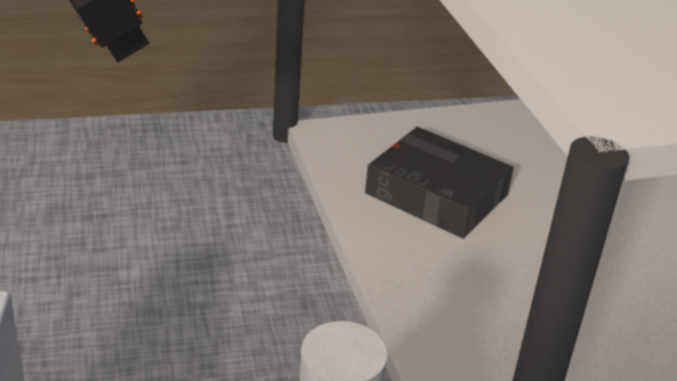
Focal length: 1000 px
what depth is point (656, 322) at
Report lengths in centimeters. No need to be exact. 64 cm
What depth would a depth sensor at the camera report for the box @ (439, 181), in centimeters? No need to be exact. 71 cm
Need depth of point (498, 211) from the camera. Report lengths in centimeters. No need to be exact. 73 cm
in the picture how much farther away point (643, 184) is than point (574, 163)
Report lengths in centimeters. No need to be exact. 43 cm
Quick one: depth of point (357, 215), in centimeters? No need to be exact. 71 cm
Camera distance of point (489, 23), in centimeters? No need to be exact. 42 cm
